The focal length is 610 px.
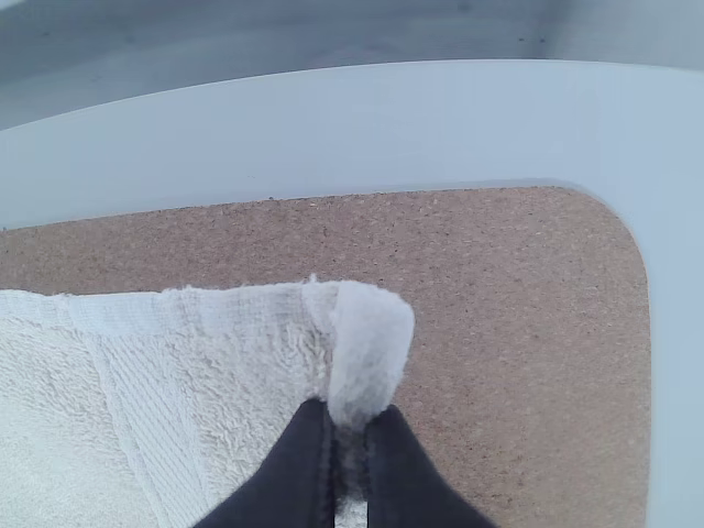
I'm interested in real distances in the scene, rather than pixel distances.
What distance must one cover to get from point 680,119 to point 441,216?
12.5cm

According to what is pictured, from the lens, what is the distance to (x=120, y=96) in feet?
0.82

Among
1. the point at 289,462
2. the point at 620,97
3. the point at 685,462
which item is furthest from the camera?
the point at 620,97

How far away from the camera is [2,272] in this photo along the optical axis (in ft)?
0.78

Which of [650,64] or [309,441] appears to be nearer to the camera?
[309,441]

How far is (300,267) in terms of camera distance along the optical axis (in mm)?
229

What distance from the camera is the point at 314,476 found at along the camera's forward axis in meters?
0.07

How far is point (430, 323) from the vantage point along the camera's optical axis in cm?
22.4

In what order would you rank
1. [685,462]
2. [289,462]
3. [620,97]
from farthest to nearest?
[620,97], [685,462], [289,462]

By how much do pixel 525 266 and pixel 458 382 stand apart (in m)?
0.05

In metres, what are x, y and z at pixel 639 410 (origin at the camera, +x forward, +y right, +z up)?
(0.216, 0.113, -0.054)

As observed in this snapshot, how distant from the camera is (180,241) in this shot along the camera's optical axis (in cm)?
23.3

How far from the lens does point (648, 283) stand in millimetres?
223

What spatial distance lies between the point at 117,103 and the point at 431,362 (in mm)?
176

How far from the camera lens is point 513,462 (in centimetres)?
21.7

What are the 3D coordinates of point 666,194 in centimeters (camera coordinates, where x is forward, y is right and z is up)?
(22.7, 13.1, 3.6)

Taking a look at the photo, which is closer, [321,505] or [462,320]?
[321,505]

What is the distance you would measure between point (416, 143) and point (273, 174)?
0.06 metres

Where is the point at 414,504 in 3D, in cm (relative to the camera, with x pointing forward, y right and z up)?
(5.7, 0.5, -2.3)

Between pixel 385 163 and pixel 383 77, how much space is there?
0.126 ft

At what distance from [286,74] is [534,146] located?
107 millimetres

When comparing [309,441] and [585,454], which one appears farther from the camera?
[585,454]

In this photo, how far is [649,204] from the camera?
0.23 metres
